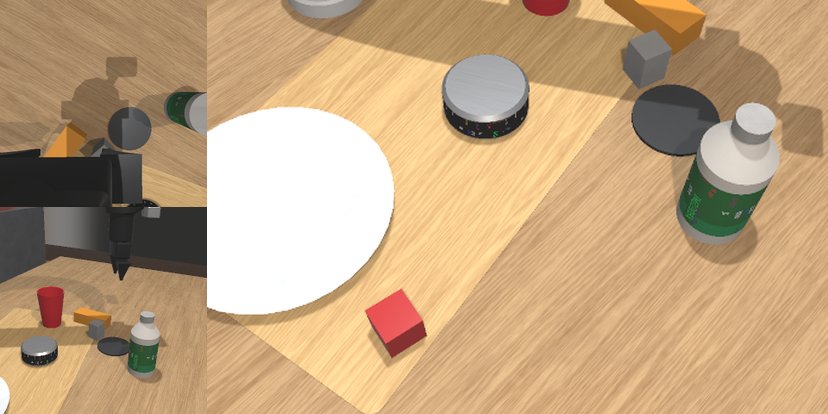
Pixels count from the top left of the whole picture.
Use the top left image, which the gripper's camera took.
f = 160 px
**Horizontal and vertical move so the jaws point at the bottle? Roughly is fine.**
Right by 16 centimeters and up by 3 centimeters.

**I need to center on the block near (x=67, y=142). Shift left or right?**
Left.

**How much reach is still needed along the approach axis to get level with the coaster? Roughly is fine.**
About 16 centimeters.

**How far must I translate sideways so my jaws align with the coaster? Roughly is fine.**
Right by 7 centimeters.

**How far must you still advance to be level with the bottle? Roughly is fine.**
About 6 centimeters.

